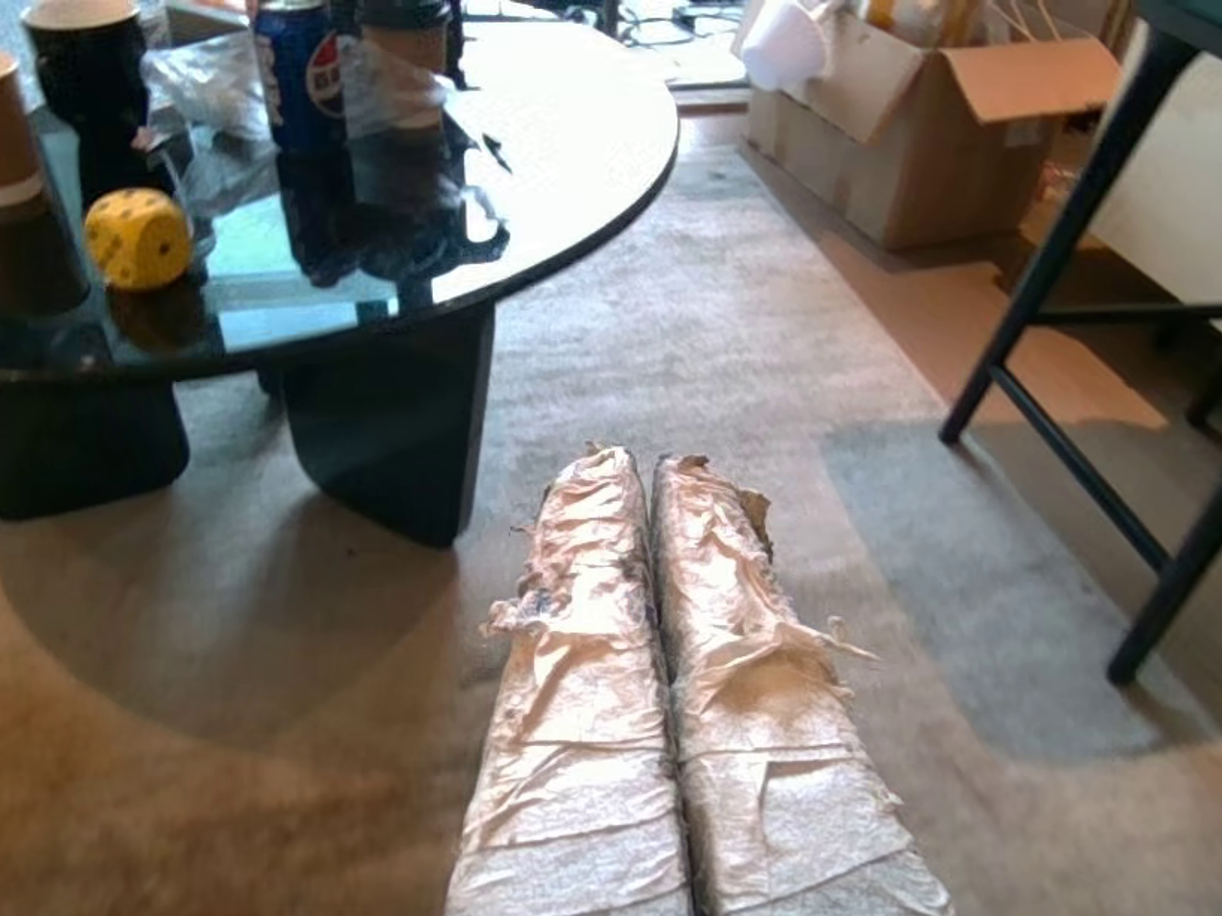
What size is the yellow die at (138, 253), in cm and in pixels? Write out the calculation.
Physical span ≈ 6.6 cm
Edge pixels: (138, 188), (138, 290)
Apparent span = 290 − 188 = 102 px
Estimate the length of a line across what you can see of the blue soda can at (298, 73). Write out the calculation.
Physical span ≈ 6.1 cm
Edge pixels: (263, 78), (338, 69)
Apparent span = √((338 − 263)² + (78 − 69)²) = 76 px
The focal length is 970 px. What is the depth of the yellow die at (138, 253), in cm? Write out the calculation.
Distance from the camera = focal length × physical span / apparent span = 970 × 6.6 / 102 = 62.8 cm
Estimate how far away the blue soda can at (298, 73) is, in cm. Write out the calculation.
Distance from the camera = focal length × physical span / apparent span = 970 × 6.1 / 76 = 77.9 cm
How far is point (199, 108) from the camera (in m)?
0.828
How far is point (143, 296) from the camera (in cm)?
64.8
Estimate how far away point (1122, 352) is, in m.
1.444
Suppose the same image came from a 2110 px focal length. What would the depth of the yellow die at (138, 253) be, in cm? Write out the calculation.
Distance from the camera = focal length × physical span / apparent span = 2110 × 6.6 / 102 = 136.5 cm
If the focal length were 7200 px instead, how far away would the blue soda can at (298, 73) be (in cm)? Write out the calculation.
Distance from the camera = focal length × physical span / apparent span = 7200 × 6.1 / 76 = 577.9 cm
